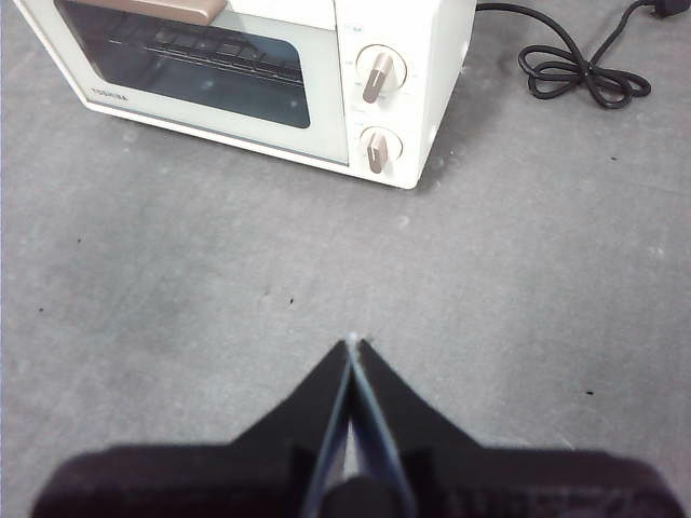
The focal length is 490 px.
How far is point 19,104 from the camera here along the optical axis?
0.57 m

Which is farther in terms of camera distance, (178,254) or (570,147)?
(570,147)

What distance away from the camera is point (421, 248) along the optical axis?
1.474 feet

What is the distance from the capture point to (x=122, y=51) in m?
0.44

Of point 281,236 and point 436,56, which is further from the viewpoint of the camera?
point 281,236

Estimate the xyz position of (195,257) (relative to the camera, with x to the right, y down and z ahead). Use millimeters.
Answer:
(-148, 0, 455)

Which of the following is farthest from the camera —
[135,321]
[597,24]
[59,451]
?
[597,24]

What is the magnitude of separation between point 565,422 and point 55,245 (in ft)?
1.56

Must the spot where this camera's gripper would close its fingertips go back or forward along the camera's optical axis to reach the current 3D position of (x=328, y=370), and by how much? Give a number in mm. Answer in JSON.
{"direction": "back", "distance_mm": 26}

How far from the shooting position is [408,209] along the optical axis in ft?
1.55

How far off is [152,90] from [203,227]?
13.9 centimetres

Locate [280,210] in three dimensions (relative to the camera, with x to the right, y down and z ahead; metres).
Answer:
(-0.073, -0.046, 0.478)

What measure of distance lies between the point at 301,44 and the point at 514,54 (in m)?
0.34

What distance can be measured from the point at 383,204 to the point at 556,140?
0.20 metres

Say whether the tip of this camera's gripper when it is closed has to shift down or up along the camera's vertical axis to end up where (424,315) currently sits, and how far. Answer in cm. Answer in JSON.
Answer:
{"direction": "down", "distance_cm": 2.4}

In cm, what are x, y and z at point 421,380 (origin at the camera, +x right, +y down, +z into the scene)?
(5.4, 9.8, 38.8)

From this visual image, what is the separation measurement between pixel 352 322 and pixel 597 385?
0.652 feet

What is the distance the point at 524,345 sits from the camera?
0.40 metres

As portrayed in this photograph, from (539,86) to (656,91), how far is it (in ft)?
0.42

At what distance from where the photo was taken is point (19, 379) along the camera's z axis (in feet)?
1.32

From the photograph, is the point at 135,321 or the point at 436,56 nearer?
the point at 436,56

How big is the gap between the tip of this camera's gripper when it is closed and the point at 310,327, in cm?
28.5

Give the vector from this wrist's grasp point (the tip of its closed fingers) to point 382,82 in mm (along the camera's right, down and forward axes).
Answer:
(20, -147, 205)

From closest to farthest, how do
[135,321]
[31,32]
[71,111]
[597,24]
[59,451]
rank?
[59,451] < [135,321] < [71,111] < [597,24] < [31,32]

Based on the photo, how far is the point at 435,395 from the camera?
0.38 metres

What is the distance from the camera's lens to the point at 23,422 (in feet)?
1.26

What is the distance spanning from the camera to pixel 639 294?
417 millimetres
